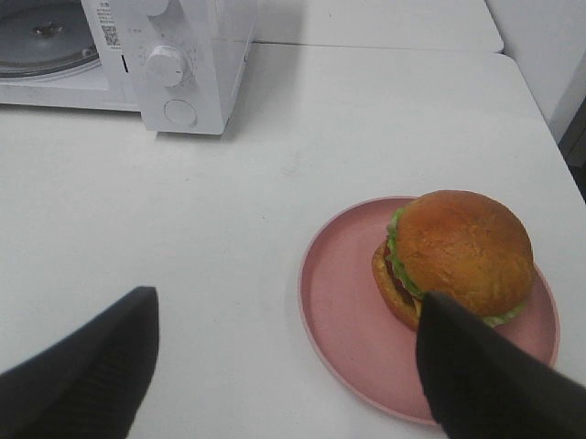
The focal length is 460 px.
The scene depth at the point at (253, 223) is 45.5 cm.
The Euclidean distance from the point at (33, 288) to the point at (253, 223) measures 20.2 cm.
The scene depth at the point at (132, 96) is 50.1 cm.
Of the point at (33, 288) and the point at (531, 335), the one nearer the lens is the point at (531, 335).
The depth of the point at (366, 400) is 32.2 cm.
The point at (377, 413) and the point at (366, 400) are 1.9 cm apart.
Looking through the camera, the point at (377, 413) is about 33.1 cm away.
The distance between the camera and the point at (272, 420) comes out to 33.0 cm.
